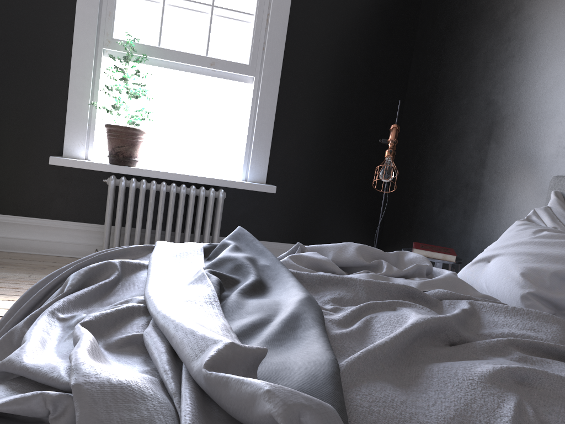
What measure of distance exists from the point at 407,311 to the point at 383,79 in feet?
12.8

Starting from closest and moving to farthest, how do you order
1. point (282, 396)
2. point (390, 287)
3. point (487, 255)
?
point (282, 396)
point (390, 287)
point (487, 255)

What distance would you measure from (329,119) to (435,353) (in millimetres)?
3855

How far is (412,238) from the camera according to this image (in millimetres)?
4689

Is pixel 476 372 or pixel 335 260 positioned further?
pixel 335 260

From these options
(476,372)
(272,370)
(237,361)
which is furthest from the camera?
(476,372)

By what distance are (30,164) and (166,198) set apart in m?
1.22

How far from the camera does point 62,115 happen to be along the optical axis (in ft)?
14.3

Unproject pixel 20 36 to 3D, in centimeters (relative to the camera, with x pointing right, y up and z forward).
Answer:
(-225, 159, 420)

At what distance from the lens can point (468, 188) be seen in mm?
3943

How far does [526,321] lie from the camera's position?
5.50ft

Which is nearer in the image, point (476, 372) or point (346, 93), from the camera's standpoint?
point (476, 372)

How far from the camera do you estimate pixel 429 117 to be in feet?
15.2

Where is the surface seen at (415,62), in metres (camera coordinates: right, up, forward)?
(1.36, 1.63, 5.01)

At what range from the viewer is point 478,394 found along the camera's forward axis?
44.3 inches

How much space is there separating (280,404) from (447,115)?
4064 mm

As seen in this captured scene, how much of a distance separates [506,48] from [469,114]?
562 millimetres

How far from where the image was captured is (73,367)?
2.78ft

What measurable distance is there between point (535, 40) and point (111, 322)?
11.3ft

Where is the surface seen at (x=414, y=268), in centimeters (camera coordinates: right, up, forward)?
(59, -21, 219)

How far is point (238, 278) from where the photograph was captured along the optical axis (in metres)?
1.69

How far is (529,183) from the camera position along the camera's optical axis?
3303 millimetres

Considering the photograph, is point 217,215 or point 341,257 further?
point 217,215
